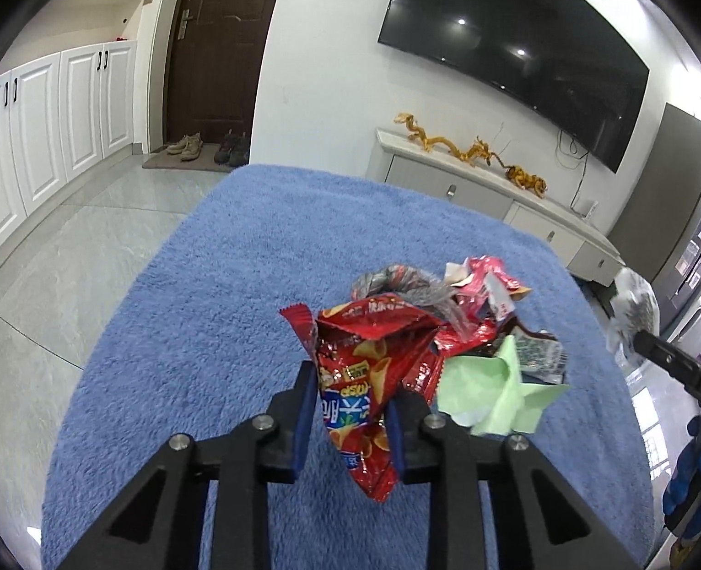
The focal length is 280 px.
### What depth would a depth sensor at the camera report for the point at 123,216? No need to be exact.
About 100 cm

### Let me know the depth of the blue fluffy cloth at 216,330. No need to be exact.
About 19 cm

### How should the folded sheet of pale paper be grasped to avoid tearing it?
Gently, with light gripping pressure.

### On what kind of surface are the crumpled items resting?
A fluffy blue covering.

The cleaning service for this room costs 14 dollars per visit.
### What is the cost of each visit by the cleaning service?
Each visit by the cleaning service costs 14 dollars.

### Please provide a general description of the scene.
A black gripper holds a red printed packet in front of a small pile of crumpled wrappers and a folded light green sheet, which lie on a fluffy blue surface. In the background are a wall-mounted television above a low white cabinet with a golden dragon-like ornament, a dark door with shoes beside it, and white cupboards. A second gripper at the right edge holds a crumpled piece of clear plastic.

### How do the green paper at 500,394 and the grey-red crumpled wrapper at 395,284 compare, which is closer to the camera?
The green paper

